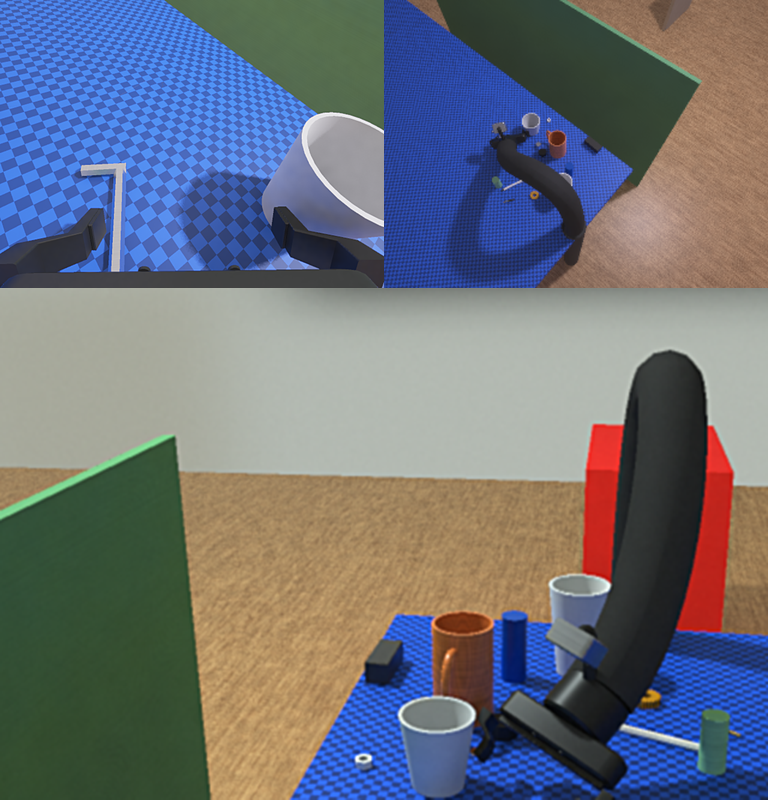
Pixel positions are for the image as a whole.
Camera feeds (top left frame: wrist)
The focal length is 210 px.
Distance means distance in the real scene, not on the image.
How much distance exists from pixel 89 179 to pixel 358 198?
19.7 centimetres

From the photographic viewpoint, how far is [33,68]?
8.81 inches

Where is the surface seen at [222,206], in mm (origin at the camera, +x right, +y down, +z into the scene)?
(25, 50, 166)

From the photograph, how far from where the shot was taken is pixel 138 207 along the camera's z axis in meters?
0.154

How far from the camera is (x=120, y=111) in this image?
0.208 m

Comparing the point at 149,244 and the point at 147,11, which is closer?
the point at 149,244

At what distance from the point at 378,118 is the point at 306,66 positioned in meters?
0.204

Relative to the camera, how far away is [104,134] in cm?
18.8

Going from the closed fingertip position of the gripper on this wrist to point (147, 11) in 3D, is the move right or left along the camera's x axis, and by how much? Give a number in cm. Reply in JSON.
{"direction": "left", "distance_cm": 7.4}

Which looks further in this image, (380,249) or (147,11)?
(147,11)

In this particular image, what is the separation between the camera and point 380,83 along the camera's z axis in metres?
0.447

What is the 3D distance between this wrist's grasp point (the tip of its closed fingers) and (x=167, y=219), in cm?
3.1

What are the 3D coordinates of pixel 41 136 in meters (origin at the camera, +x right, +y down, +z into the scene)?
(-0.128, -0.006, 0.176)

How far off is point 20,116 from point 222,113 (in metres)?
0.192

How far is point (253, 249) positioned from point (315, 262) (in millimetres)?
51

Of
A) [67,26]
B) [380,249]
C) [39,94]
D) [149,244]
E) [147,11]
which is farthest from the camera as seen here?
[147,11]

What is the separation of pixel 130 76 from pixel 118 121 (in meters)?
0.072

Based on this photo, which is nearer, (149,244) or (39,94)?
(149,244)

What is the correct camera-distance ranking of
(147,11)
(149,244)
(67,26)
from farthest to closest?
(147,11) → (67,26) → (149,244)

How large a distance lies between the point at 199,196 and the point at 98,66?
0.631 feet

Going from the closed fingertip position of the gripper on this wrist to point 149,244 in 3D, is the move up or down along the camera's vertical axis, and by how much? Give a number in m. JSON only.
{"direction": "down", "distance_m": 0.022}

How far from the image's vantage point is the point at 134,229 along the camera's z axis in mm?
145

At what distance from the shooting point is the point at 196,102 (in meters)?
0.234

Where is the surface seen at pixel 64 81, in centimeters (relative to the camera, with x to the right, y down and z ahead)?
(-13.4, -6.6, 22.0)

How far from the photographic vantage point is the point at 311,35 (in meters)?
0.511

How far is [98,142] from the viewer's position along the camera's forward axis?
0.596 feet

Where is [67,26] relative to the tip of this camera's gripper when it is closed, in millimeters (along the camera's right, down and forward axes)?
(-168, -206, 156)
